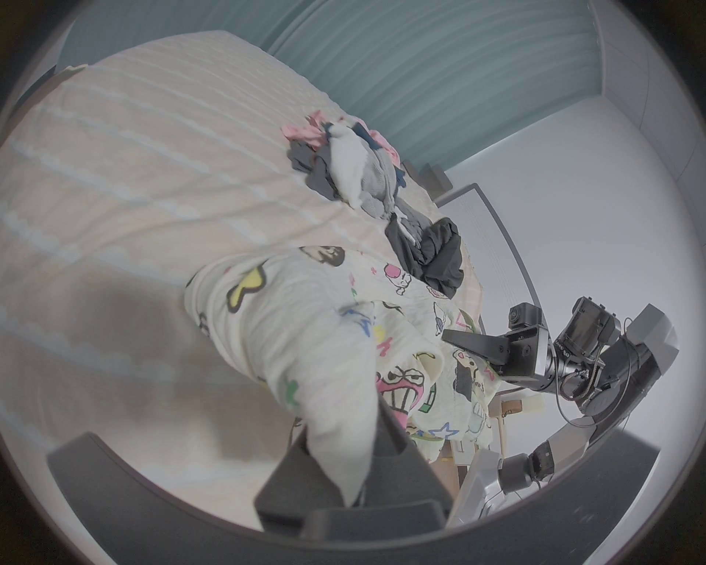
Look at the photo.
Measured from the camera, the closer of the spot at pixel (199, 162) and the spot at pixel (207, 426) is the spot at pixel (207, 426).
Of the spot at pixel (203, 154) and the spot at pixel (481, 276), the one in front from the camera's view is the spot at pixel (203, 154).
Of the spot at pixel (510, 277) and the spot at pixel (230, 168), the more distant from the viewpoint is the spot at pixel (510, 277).
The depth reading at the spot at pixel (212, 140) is 19.2 centimeters.
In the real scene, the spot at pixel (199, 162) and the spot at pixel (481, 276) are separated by 155.8 centimeters, point to point.
